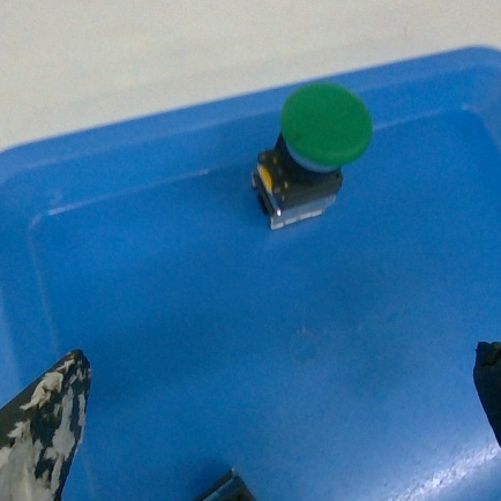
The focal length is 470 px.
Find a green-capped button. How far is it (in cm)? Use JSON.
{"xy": [326, 121], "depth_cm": 18.6}
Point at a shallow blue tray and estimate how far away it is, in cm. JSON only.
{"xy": [298, 357], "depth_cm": 23.1}
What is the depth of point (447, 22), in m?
0.318
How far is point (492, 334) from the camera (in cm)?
25.2
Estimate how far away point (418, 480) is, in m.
0.221
